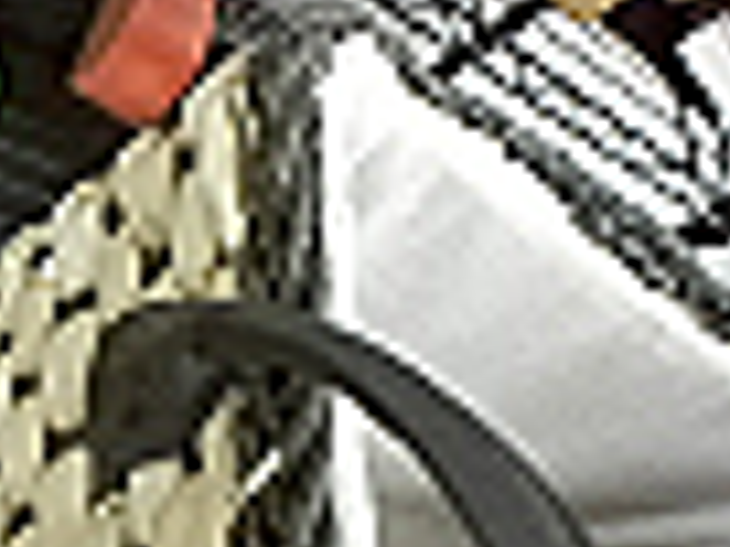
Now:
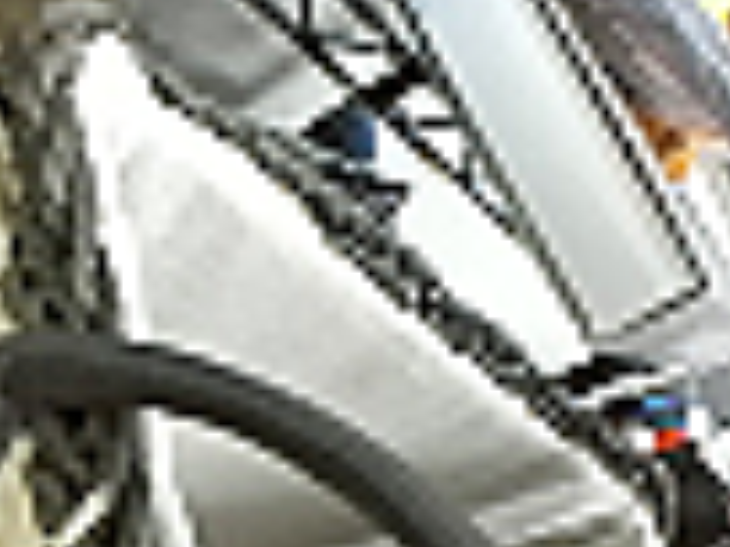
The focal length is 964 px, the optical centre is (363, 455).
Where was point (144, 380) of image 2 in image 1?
[321, 374]
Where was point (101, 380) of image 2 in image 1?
[289, 369]
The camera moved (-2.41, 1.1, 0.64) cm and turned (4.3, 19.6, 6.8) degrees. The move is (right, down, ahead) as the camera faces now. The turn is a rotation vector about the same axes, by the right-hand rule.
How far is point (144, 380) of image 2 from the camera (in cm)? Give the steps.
Same point in image 1: (321, 374)
Lens distortion: small
Without the rotation = (321, 374) rotated by (-4.3, -19.6, -6.8) degrees = (-33, 470)
Disparity in x = -33 - 144 = -177 px
Pixels from centre = -33 - 363 = -396 px
Depth = (focal length × move right - pixels from centre × move ahead) / disparity = (964 × (-2.41) - (-396) × 0.64) / (-177) = (-2323.24 - (-253.44)) / (-177) = -2069.8 / (-177) = 11.7 cm
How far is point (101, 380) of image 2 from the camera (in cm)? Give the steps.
Same point in image 1: (289, 369)
Lens distortion: small
Without the rotation = (289, 369) rotated by (-4.3, -19.6, -6.8) degrees = (-71, 469)
Disparity in x = -71 - 101 = -172 px
Pixels from centre = -71 - 363 = -434 px
Depth = (focal length × move right - pixels from centre × move ahead) / disparity = (964 × (-2.41) - (-434) × 0.64) / (-172) = (-2323.24 - (-277.76)) / (-172) = -2045.48 / (-172) = 11.9 cm
